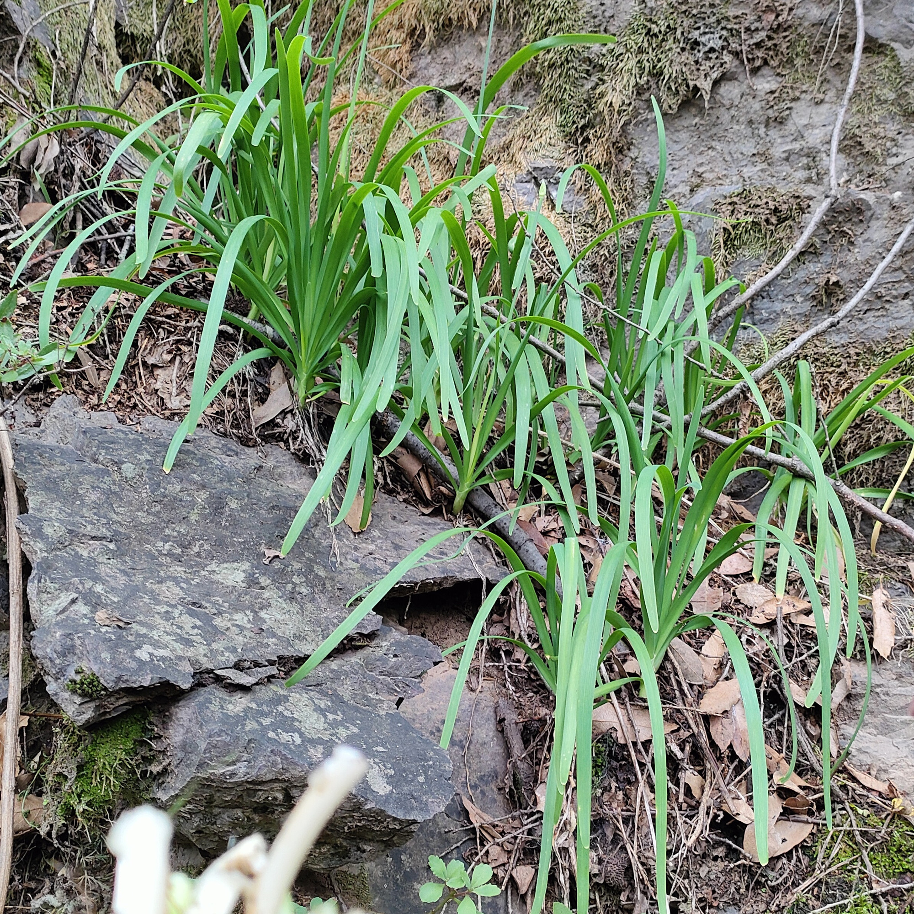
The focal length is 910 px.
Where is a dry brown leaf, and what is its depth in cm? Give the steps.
Position in the image: (625, 725)
Endpoints: (593, 719), (677, 728)
Span in the image = sqrt((677 - 593)**2 + (728 - 719)**2) = 84 px
True span ~ 7.4 cm
Distance from the camera = focal length * true span / span in the image = 910 * 7.4 / 84 = 80.2 cm
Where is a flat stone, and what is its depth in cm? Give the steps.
Position in the image: (189, 561)
Endpoints: (24, 550), (496, 576)
Span in the image = sqrt((496 - 24)**2 + (576 - 550)**2) = 473 px
True span ~ 38.9 cm
Distance from the camera = focal length * true span / span in the image = 910 * 38.9 / 473 = 74.8 cm
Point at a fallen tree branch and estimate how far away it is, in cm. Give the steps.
Position in the image: (471, 499)
Endpoints: (382, 413), (544, 566)
Span in the image = sqrt((544 - 382)**2 + (566 - 413)**2) = 223 px
True span ~ 22.6 cm
Distance from the camera = focal length * true span / span in the image = 910 * 22.6 / 223 = 92.2 cm
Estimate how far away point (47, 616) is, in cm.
64.9
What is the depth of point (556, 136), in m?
1.199
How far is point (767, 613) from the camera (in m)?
0.910
